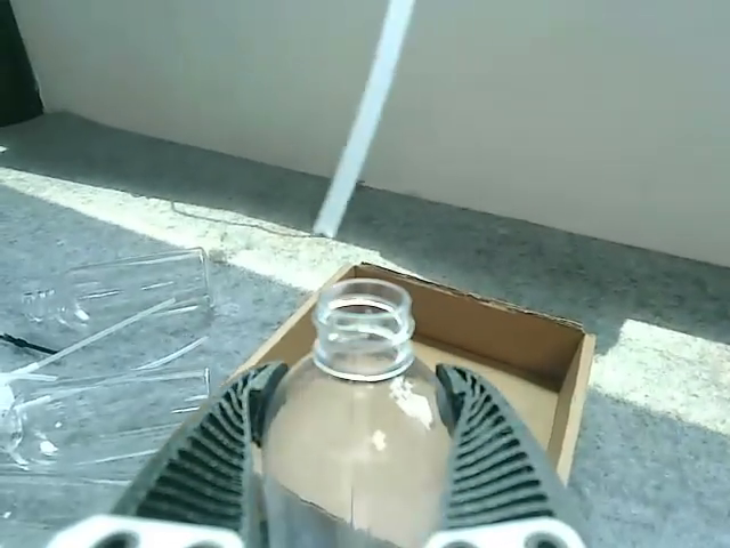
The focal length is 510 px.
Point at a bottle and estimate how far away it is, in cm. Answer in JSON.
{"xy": [356, 445], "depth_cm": 9.5}
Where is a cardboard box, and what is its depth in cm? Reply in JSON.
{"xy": [536, 356], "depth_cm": 30.1}
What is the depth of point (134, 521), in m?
0.071
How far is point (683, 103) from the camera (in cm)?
37.4
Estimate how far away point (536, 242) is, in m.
0.441
